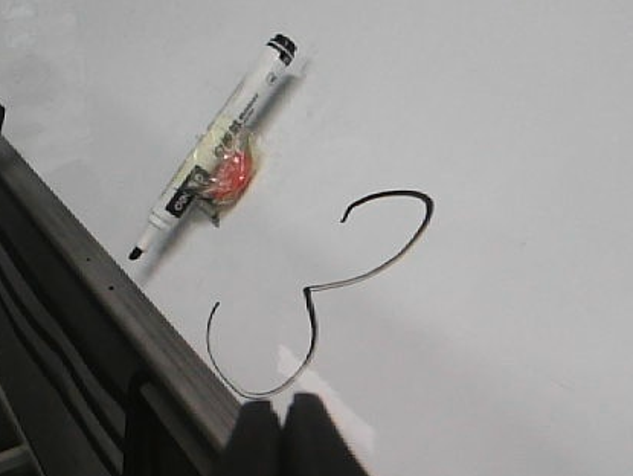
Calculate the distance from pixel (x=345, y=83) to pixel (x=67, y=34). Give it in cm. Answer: 29cm
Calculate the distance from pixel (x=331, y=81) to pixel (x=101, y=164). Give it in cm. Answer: 17cm
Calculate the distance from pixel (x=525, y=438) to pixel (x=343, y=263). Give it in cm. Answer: 11cm
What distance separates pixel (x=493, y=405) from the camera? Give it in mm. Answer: 264mm
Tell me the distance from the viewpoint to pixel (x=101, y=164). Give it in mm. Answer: 466mm
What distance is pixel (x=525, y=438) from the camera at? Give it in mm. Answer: 253mm
